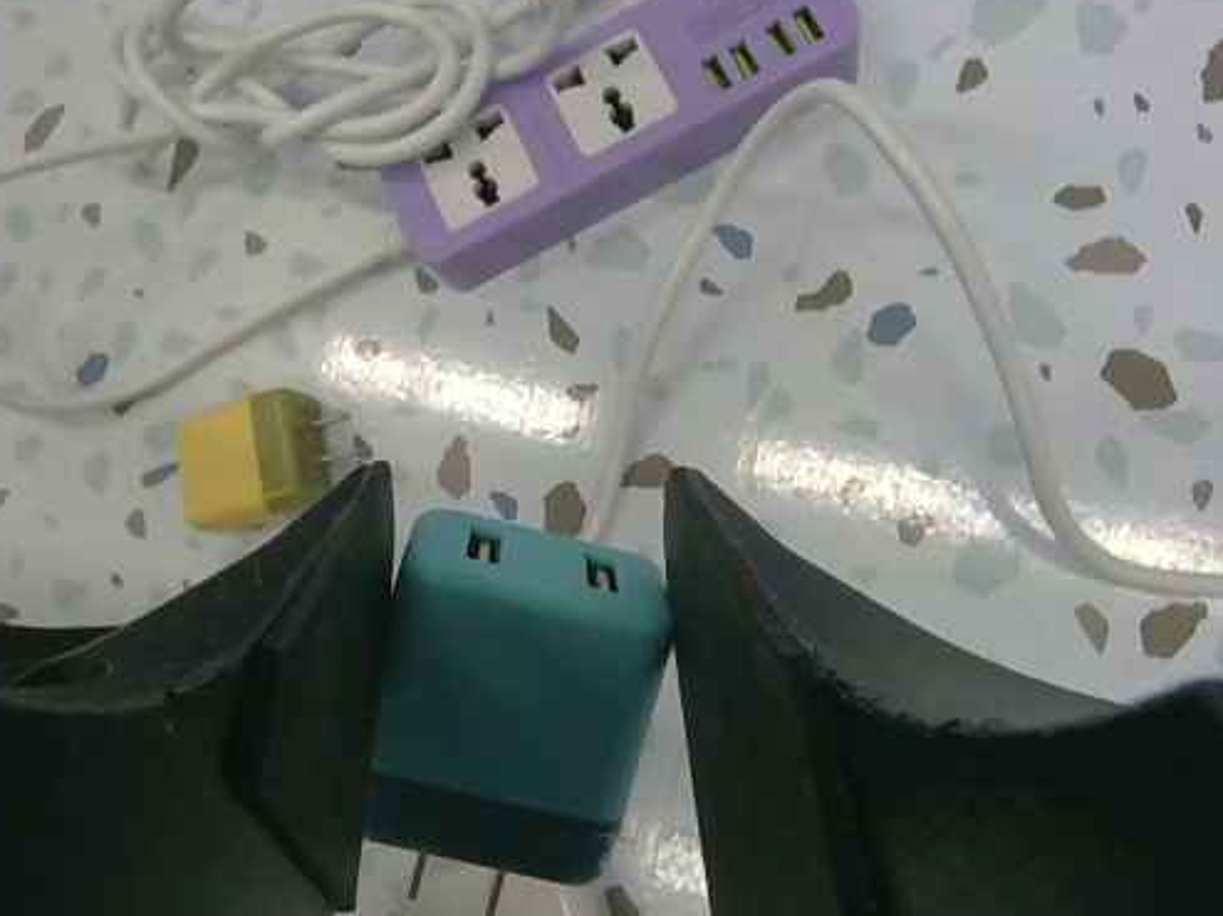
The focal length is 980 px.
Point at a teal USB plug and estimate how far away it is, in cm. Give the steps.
Pixel: (528, 635)
Opposite edges: (472, 863), (552, 536)
Apparent size = sqrt((552 - 472)^2 + (863 - 536)^2) = 337 px
Physical size ≈ 4.7 cm
Depth = focal length * physical size / apparent size = 980 * 4.7 / 337 = 13.7 cm
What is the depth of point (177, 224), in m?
0.38
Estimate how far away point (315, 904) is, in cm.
9.5
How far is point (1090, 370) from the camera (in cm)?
28.6
